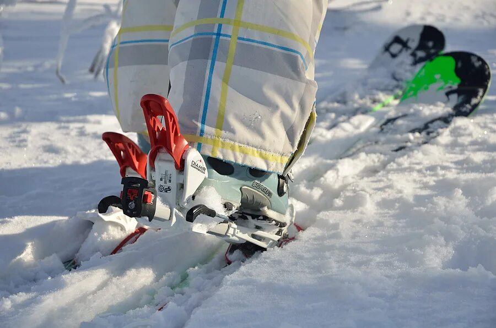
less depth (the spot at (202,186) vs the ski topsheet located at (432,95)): spot at (202,186)
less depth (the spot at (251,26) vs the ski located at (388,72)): spot at (251,26)
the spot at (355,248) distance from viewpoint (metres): 0.84
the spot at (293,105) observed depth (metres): 0.81
